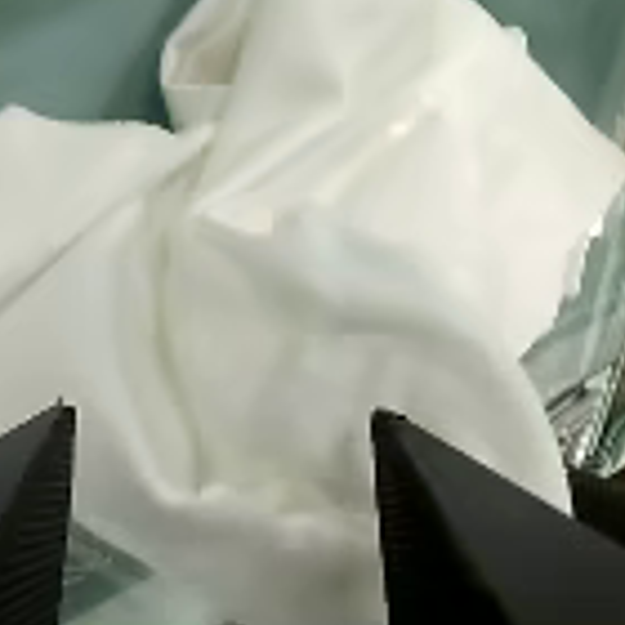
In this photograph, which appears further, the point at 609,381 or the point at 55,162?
the point at 609,381

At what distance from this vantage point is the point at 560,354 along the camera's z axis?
0.71 m

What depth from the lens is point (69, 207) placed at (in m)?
0.26

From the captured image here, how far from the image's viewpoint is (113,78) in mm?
267

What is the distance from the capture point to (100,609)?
33.4 centimetres

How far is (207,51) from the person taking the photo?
292mm

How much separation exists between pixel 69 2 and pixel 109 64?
0.87 inches

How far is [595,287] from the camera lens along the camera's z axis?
730 millimetres

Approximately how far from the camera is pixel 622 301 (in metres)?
0.81

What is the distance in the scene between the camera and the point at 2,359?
0.25m

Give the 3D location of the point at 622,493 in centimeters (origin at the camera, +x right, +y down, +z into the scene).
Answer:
(18.8, 11.0, 67.1)

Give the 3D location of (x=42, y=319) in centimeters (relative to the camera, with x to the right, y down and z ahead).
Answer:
(-6.5, 0.2, 25.4)

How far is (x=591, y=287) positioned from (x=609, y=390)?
0.574 feet

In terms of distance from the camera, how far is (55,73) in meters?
0.25

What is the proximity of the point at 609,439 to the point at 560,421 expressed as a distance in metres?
0.18

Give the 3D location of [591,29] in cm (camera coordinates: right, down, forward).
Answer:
(14.2, -14.5, 55.3)

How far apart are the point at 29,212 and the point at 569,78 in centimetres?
37.1

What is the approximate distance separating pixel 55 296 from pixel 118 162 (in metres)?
0.04

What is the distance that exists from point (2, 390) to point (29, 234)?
3.7 cm
